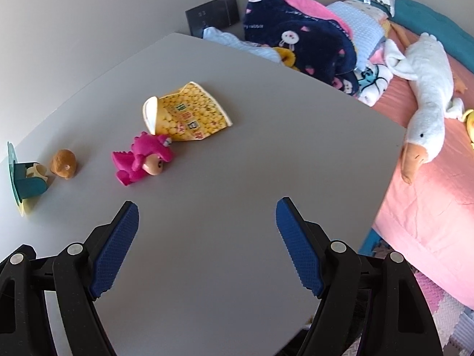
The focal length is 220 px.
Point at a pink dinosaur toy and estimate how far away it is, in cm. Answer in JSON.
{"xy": [149, 149], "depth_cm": 20.8}
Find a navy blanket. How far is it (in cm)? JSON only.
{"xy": [325, 53], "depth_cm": 39.1}
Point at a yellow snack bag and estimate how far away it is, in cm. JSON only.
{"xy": [188, 113], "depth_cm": 26.1}
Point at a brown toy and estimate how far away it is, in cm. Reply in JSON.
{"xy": [63, 164], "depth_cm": 23.3}
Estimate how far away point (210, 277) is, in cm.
15.8
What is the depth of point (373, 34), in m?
0.60
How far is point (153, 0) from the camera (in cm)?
38.7
